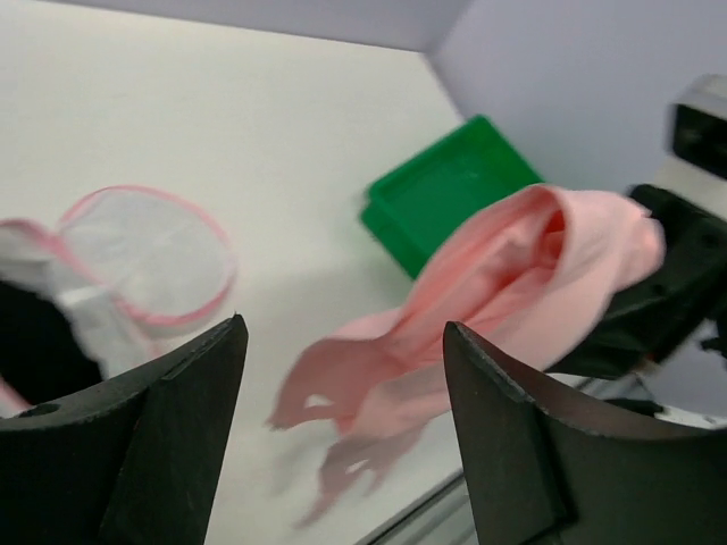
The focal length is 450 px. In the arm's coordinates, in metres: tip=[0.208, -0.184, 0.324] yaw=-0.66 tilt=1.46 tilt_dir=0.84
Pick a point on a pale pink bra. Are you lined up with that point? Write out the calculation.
Pale pink bra: pixel (531, 271)
Spot straight below the gripper: (177, 461)
Offset right in the image ≈ 0.075 m
Offset up in the image ≈ 0.035 m
Image right, in the arm's axes = (cos(yaw), sin(yaw)) = (cos(-0.66), sin(-0.66)) = (0.790, -0.613)
Image up, in the arm's axes = (-sin(yaw), cos(yaw)) = (0.613, 0.790)
Move = offset right · image right + offset up · image up = 0.075 · (0.790, -0.613) + 0.035 · (0.613, 0.790) = (0.081, -0.018) m
Goal = tip + move = (0.208, -0.184) + (0.081, -0.018) = (0.289, -0.202) m
Length of the move = √(0.081² + (-0.018)²) = 0.083 m
Lined up (within 0.02 m)? 0.083 ≥ 0.02, so no
